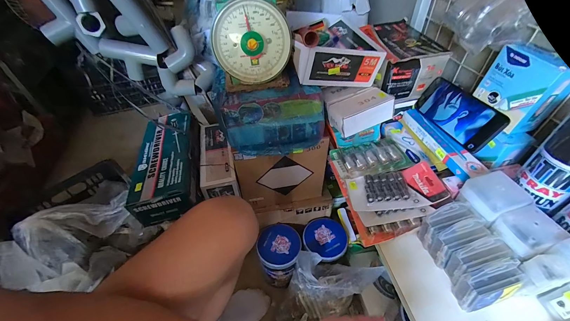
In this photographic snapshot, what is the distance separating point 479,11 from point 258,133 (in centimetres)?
42.5

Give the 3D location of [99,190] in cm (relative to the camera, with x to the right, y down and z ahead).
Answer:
(-66.5, 10.7, 88.5)

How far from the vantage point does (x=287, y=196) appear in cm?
64.3

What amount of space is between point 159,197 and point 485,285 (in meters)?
0.526

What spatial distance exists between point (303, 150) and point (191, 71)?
383mm

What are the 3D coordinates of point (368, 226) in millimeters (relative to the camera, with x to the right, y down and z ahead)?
(132, 104, 390)

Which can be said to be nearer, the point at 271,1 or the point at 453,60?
the point at 271,1

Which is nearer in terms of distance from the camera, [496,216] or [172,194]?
[496,216]

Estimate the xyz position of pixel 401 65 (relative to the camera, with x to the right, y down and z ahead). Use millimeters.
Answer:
(227, -186, 482)

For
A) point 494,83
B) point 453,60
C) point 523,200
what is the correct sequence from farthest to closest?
point 453,60 → point 494,83 → point 523,200

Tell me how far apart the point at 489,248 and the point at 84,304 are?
50.2 centimetres

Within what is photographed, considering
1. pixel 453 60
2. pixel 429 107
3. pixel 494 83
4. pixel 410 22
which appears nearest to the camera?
pixel 494 83

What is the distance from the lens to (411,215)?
0.396m

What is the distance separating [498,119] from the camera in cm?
40.6

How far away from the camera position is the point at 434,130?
484mm

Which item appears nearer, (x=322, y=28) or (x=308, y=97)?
(x=308, y=97)

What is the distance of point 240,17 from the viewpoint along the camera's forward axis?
0.424 meters

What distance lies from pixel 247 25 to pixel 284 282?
634 mm

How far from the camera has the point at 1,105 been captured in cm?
111.3

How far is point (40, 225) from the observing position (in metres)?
0.617

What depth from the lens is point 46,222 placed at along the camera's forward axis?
62.2 centimetres

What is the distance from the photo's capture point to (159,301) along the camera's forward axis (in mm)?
293

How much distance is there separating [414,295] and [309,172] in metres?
0.312
